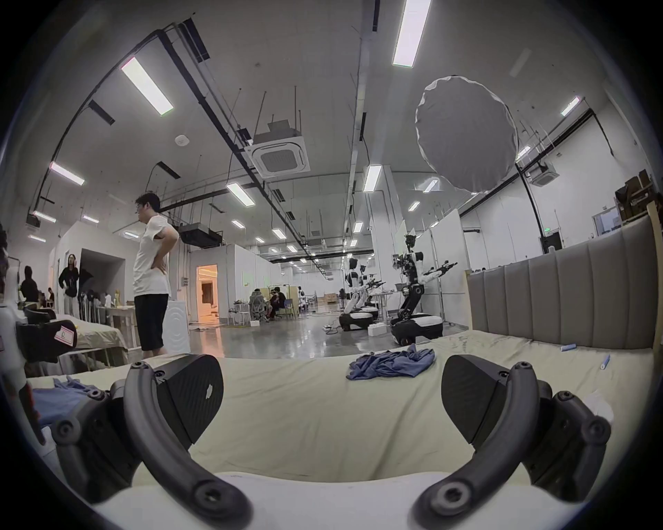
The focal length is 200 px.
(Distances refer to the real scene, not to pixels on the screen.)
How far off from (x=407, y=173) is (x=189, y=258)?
9.44 meters

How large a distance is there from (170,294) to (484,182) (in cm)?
246.7

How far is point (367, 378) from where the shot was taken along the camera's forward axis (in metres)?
0.65

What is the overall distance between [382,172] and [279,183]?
385.5 centimetres

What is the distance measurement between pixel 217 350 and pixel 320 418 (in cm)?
325.2

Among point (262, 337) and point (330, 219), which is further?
point (330, 219)

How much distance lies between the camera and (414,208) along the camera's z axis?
7.64 m

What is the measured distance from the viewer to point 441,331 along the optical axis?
89.12 inches

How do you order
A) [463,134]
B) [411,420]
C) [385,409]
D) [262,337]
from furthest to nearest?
[262,337] > [463,134] > [385,409] > [411,420]

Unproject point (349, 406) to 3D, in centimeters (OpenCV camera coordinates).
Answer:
(5.0, 39.7, 46.2)

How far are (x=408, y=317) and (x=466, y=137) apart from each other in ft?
7.29

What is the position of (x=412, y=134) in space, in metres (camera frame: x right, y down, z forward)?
(2.379, -3.839, 4.597)

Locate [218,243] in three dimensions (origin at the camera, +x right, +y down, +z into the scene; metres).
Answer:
(-4.403, -0.882, 6.849)

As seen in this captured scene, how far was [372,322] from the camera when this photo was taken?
388.8 centimetres

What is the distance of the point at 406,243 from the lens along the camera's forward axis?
107.68 inches

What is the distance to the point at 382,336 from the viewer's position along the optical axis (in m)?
3.11

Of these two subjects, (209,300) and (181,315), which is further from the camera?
(209,300)

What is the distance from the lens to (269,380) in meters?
0.68

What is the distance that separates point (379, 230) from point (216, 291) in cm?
648.1

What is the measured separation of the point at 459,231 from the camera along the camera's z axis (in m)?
2.38

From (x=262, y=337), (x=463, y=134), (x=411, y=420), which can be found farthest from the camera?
(x=262, y=337)

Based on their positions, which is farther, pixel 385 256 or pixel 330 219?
pixel 330 219

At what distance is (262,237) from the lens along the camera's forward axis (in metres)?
8.04
